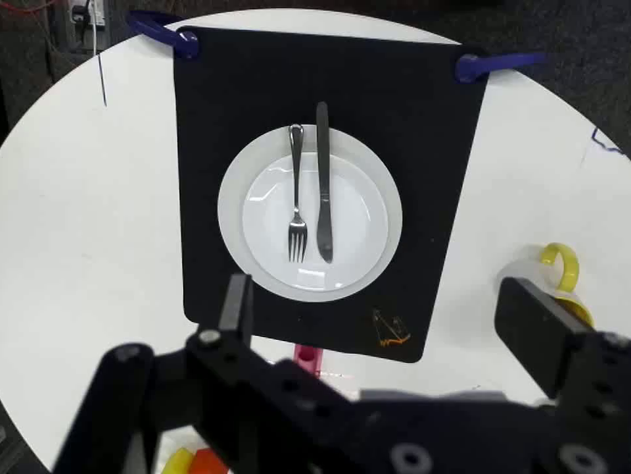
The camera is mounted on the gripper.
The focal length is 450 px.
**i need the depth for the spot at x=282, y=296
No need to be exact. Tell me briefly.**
Depth: 668 mm.

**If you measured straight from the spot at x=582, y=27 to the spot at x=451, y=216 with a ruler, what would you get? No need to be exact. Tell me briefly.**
846 mm

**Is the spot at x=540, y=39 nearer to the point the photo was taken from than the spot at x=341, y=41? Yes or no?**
No

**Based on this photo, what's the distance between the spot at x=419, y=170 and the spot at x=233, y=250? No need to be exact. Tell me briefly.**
Straight line: 268 mm.

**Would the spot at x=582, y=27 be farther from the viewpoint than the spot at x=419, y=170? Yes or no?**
Yes

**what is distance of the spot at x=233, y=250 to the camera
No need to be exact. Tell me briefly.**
620 mm or so.

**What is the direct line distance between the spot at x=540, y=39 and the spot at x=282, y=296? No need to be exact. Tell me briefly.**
Around 946 mm, point to point.

